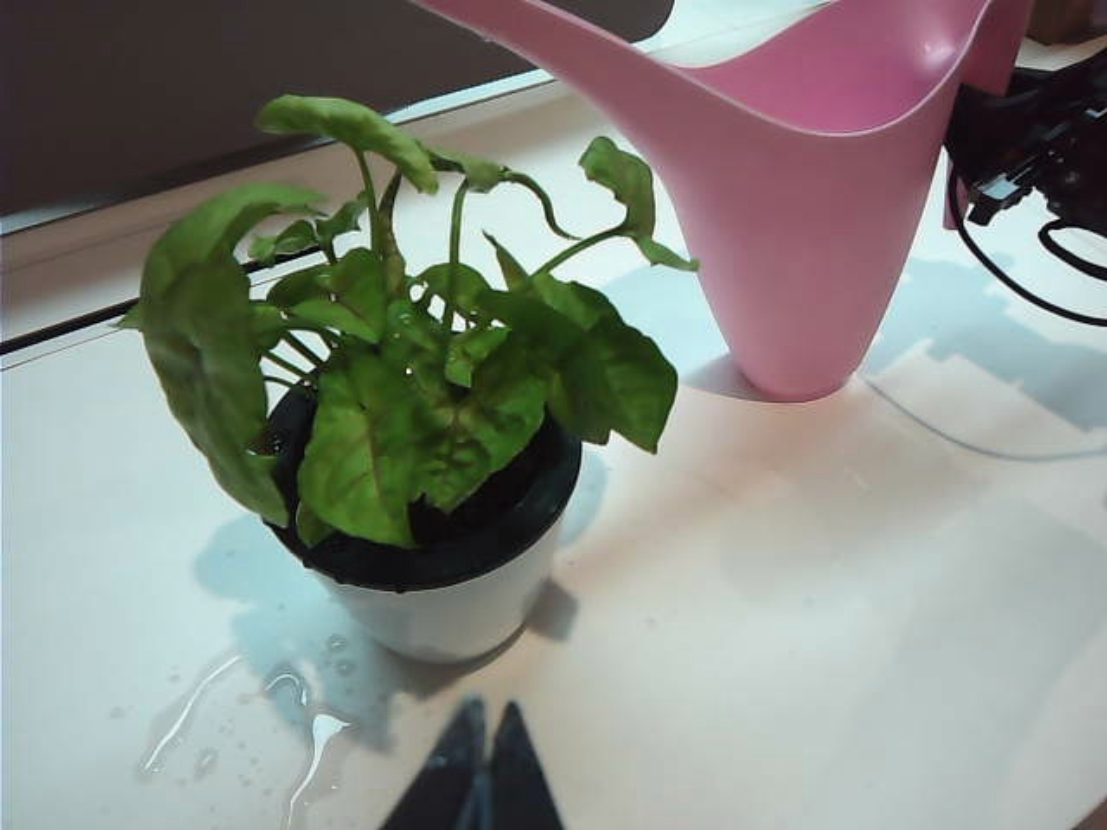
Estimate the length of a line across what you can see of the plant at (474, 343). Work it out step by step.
Actual size ≈ 15.4 cm
Opposite edges: (140, 293), (675, 373)
Size in the image = sqrt((675 - 140)^2 + (373 - 293)^2) = 541 px
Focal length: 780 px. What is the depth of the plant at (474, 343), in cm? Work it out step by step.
Distance = focal length * actual size / size in the image = 780 * 15.4 / 541 = 22.2 cm
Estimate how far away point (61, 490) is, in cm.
45.6
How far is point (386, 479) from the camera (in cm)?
21.1
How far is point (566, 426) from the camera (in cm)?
26.3
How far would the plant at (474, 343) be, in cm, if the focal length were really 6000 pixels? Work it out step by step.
Distance = focal length * actual size / size in the image = 6000 * 15.4 / 541 = 170.8 cm
